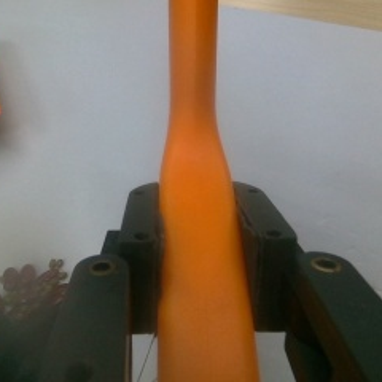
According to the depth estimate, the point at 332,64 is 0.280 metres from the camera.
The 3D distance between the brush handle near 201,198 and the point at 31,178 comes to 0.188 metres.
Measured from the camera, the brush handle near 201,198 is 0.095 metres away.
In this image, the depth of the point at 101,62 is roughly 0.322 metres.
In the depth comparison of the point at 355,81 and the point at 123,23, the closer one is the point at 355,81.
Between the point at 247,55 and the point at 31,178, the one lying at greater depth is the point at 247,55.
